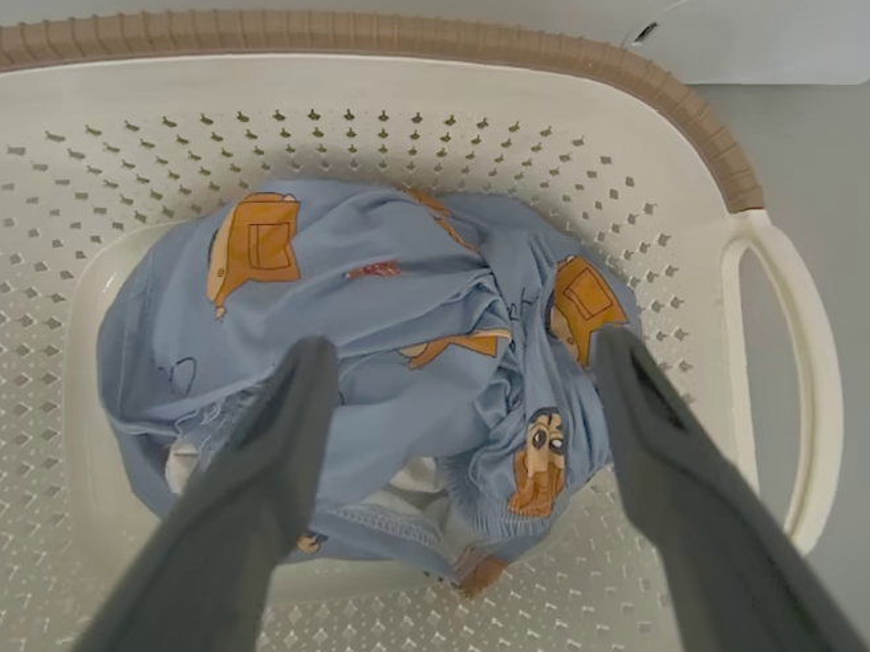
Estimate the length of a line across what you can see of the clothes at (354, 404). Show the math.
True span ≈ 15.7 cm
Endpoints: (325, 558), (396, 188)
Span in the image = √((396 - 325)² + (558 - 188)²) = 377 px
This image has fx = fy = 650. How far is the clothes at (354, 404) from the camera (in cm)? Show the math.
Distance from the camera = focal length × true span / span in the image = 650 × 15.7 / 377 = 27.1 cm
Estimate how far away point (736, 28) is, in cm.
29.6
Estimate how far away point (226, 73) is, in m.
0.207
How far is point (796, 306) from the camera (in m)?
0.197
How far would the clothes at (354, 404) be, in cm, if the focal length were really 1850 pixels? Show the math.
Distance from the camera = focal length × true span / span in the image = 1850 × 15.7 / 377 = 77.0 cm
